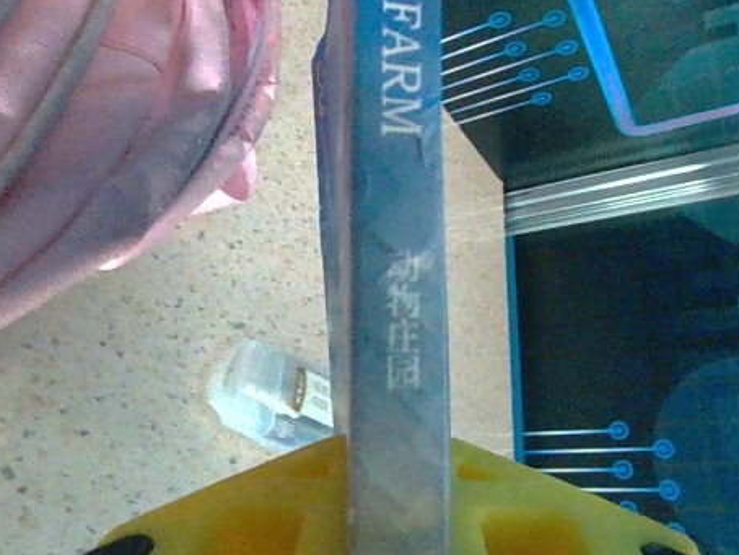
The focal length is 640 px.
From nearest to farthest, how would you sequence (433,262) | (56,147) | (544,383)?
(433,262), (56,147), (544,383)

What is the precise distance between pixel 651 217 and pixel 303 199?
0.469 m

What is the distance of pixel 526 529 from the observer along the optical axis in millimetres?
72

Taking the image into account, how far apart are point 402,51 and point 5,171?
0.395ft

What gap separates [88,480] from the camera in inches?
8.92

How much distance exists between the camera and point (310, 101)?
38.8 centimetres

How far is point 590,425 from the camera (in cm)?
64.3

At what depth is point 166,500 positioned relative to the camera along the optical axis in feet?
0.834

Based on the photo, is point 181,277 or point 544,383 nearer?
point 181,277

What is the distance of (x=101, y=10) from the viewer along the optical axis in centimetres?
17.1

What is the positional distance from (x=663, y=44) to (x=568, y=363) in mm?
332

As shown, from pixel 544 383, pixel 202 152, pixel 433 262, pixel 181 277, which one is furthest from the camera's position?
pixel 544 383

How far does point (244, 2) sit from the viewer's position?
0.218 m

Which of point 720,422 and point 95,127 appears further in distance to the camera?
point 720,422

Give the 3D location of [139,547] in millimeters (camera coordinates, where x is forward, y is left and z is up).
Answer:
(64, 23, -27)

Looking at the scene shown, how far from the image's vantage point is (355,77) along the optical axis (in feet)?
0.204

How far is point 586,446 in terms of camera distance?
0.638m

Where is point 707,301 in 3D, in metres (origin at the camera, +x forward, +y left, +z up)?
(0.623, -0.338, -0.024)

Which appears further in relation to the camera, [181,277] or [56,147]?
[181,277]

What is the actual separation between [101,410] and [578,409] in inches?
20.92

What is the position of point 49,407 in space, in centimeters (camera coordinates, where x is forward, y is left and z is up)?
(21.8, 10.8, -4.4)

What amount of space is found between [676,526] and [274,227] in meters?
0.475

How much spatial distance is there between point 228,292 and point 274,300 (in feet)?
0.110
